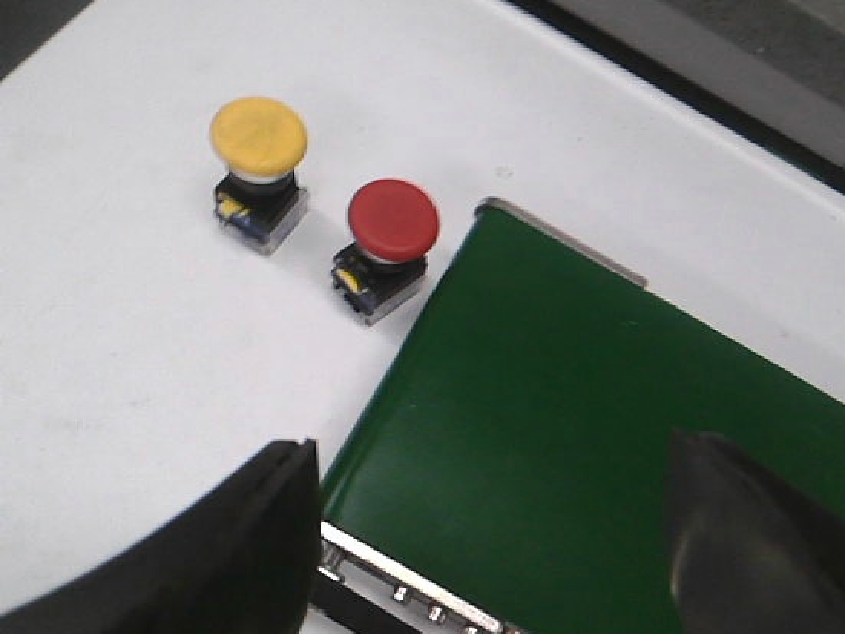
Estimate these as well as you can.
Prompt: Tell me the distance from the camera to the red button near (393, 218).
Response: ~30.9 centimeters

Prompt: Jaw opening for the yellow button near (256, 134)?
Response: ~3.7 centimeters

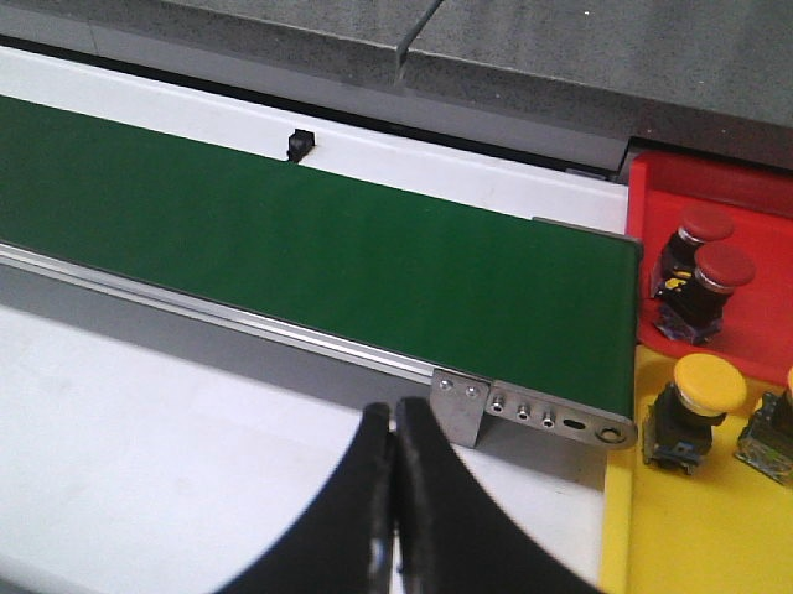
Prompt: Tell me the distance from the camera to the green conveyor belt.
Response: ~38.8 centimeters

